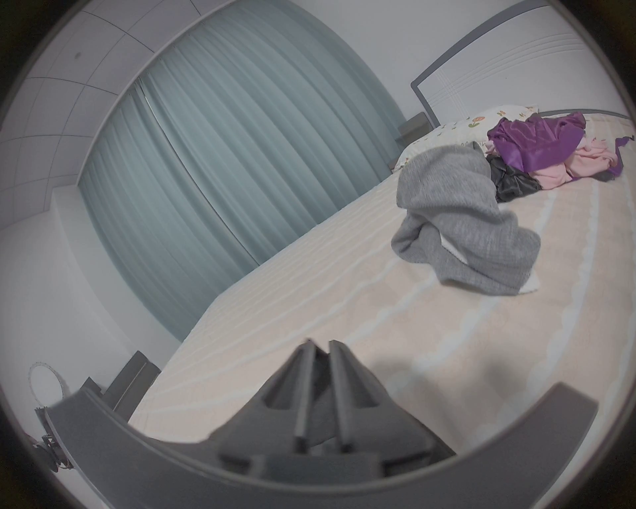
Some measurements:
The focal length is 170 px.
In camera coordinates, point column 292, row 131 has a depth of 42.3 inches.
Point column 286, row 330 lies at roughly 11.2 inches from the camera.
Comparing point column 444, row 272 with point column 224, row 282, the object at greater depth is point column 224, row 282.
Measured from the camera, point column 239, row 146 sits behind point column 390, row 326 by 35.9 inches.
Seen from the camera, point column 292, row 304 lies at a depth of 13.8 inches.
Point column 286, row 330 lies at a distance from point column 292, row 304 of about 2.8 inches.
